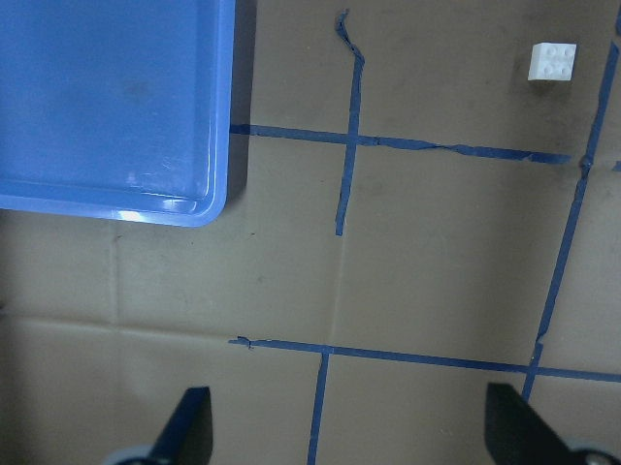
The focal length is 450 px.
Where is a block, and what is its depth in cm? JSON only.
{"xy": [553, 58], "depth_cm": 40.7}
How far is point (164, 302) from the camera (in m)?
0.509
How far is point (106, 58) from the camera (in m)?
0.440
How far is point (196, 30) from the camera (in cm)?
43.1
